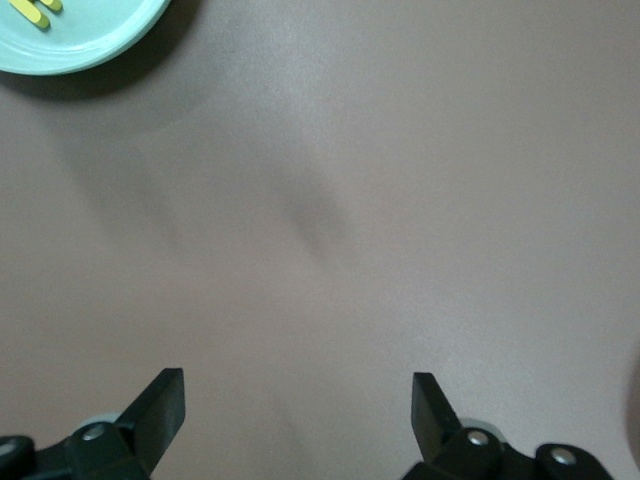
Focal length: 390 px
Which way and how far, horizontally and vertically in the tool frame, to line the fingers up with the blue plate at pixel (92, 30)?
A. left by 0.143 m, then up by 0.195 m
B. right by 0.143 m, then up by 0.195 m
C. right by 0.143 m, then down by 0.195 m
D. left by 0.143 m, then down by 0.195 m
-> A
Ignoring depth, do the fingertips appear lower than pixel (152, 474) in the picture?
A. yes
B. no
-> B
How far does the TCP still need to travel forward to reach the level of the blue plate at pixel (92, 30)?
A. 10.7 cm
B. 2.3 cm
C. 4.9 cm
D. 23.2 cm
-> A
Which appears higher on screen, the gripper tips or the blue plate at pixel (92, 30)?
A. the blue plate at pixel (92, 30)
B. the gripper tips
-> A
